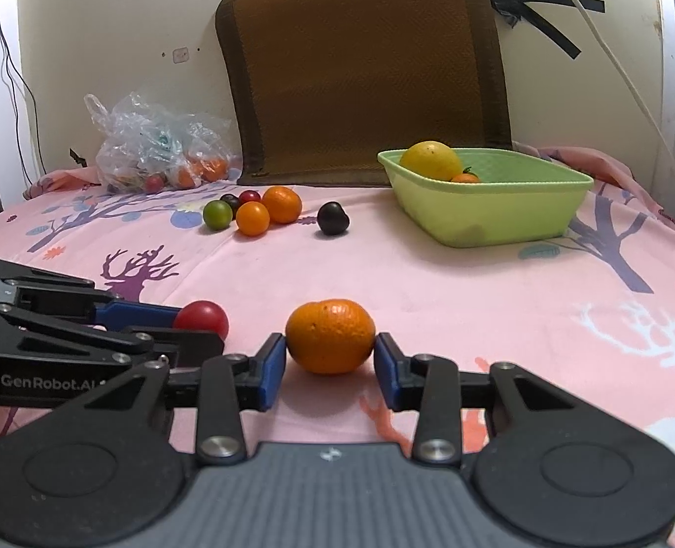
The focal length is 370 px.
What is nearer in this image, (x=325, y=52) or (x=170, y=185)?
(x=325, y=52)

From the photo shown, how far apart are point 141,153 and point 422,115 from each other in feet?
1.34

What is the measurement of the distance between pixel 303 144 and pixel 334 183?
0.11 metres

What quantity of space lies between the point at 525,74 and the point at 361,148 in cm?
25.2

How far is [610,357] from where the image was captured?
0.15m

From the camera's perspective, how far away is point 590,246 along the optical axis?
0.26 meters

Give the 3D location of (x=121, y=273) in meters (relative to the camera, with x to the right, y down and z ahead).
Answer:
(-0.184, 0.002, 0.276)

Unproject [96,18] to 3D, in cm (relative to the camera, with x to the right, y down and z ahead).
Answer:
(-47.8, -50.1, 47.8)

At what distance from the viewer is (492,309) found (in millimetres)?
203

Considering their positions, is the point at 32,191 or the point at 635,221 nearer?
the point at 635,221

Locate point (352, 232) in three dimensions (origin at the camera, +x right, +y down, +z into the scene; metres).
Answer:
(0.013, -0.035, 0.313)

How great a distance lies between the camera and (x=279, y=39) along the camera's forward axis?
434 millimetres

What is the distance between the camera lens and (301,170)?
20.01 inches

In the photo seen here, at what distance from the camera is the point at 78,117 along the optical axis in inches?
23.97

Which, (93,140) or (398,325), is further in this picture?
(93,140)

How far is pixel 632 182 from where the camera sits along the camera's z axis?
1.138ft

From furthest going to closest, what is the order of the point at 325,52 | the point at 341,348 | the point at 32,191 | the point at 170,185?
the point at 32,191 > the point at 170,185 > the point at 325,52 > the point at 341,348

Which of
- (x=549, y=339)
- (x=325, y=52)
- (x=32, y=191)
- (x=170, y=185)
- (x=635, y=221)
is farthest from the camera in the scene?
(x=32, y=191)

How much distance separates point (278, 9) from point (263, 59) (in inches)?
3.17

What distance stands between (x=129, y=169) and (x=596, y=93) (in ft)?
2.29

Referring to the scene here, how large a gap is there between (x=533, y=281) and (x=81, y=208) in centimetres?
59.8

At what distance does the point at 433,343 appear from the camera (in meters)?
0.18

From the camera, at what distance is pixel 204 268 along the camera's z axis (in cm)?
27.2
